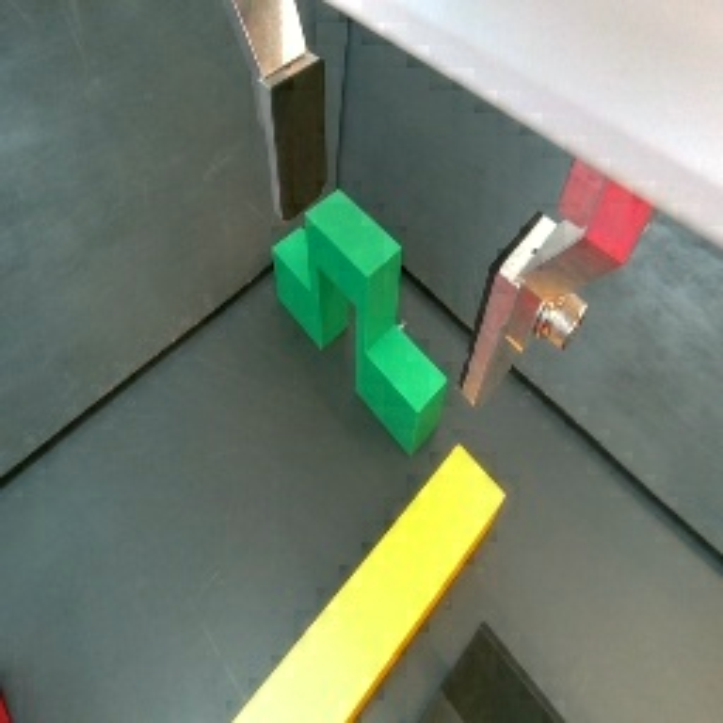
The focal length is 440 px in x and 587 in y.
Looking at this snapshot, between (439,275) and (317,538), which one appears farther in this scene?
(439,275)

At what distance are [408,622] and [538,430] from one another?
0.16 m

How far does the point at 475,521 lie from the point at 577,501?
9.5cm

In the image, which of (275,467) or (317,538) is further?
(275,467)

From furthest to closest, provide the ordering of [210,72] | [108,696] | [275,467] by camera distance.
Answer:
1. [210,72]
2. [275,467]
3. [108,696]

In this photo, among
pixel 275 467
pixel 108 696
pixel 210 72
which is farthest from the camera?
pixel 210 72

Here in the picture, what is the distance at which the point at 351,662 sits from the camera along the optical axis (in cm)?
22.5

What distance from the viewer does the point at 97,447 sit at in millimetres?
322

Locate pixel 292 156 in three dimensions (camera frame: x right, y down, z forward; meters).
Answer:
(-0.018, -0.046, 0.131)

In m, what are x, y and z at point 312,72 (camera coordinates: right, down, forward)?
(-0.011, -0.062, 0.124)

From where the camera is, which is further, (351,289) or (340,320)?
(340,320)

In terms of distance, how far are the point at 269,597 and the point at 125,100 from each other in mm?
284

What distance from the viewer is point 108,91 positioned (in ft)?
1.04

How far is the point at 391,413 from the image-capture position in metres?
0.32

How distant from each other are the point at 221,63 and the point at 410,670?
0.36 metres

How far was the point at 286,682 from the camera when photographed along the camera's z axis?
0.724ft

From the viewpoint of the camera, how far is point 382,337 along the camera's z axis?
0.31m

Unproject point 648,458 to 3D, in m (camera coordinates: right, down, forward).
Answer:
(0.205, 0.049, 0.305)

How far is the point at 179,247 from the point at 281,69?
10.32 inches

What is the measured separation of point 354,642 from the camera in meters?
0.23

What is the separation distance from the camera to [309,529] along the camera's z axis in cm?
29.5

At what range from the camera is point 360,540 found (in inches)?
11.49

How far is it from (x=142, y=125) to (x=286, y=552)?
25.8 cm
